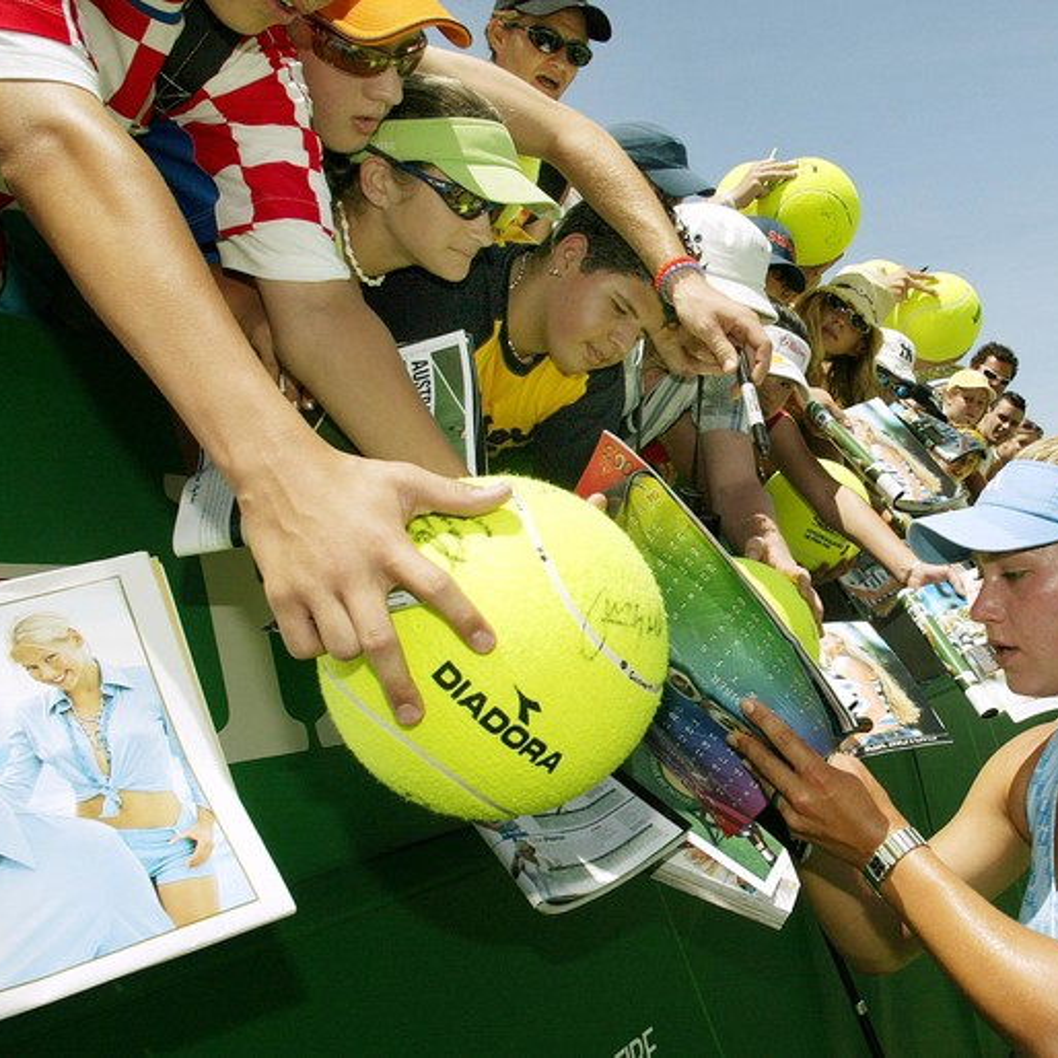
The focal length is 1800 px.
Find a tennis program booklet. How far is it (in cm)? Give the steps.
Location: (690, 723)
Endpoints: (665, 484), (682, 888)
Span in pixels = √((682 - 665)² + (888 - 484)²) = 404 px
Physical span ≈ 30.3 cm
Distance from the camera = focal length × physical span / span in pixels = 1800 × 30.3 / 404 = 135.0 cm
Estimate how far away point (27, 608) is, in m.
1.081
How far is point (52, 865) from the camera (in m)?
1.059
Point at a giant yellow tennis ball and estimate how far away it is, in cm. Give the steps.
Location: (534, 667)
Endpoints: (410, 799), (620, 532)
Span in pixels = √((620 - 410)² + (799 - 532)²) = 340 px
Physical span ≈ 21.2 cm
Distance from the camera = focal length × physical span / span in pixels = 1800 × 21.2 / 340 = 112.2 cm
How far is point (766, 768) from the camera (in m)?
1.425
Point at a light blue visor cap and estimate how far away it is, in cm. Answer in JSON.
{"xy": [1044, 517], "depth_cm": 160.1}
